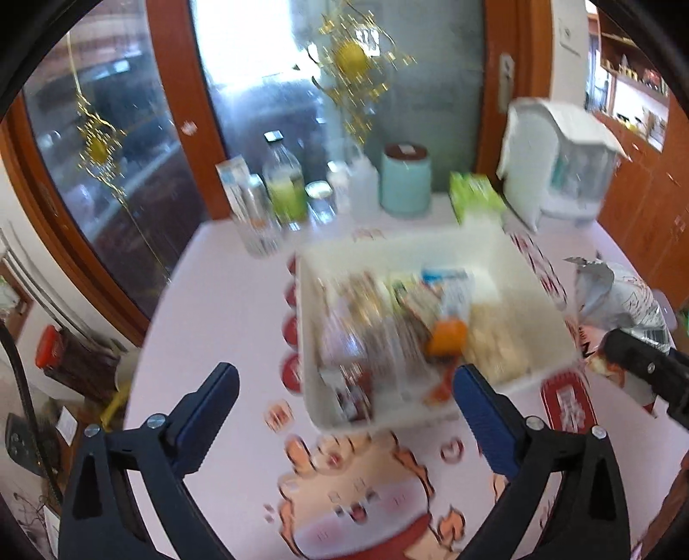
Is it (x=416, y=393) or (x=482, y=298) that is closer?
(x=416, y=393)

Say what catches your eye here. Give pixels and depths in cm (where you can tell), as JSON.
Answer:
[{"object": "white bin", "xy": [529, 301], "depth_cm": 30.7}, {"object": "mint canister", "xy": [405, 180], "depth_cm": 47.2}, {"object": "bin stand bottles", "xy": [284, 185], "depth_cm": 46.3}, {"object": "white appliance", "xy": [560, 160]}, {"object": "green box", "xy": [473, 193], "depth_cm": 46.3}, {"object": "tablecloth", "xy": [353, 508], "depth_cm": 21.9}]

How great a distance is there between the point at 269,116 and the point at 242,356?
0.470 meters

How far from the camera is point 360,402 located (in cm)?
26.3

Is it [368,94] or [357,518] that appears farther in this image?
[368,94]

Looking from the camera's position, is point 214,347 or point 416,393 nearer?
point 416,393

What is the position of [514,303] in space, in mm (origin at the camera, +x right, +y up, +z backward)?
(263, -18, -343)

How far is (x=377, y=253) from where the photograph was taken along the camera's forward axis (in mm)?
382

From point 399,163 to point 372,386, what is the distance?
39.6 cm

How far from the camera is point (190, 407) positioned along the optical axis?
73 mm

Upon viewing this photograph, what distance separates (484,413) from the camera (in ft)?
0.257

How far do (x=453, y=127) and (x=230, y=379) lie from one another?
65.4 centimetres

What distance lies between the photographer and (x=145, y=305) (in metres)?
0.950

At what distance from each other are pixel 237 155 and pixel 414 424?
0.609 m

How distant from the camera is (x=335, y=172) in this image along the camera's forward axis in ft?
1.649

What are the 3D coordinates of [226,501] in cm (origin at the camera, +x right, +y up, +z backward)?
(-14.2, -25.5, -22.3)

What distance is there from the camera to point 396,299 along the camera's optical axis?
37.6cm

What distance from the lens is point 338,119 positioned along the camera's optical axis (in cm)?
47.4
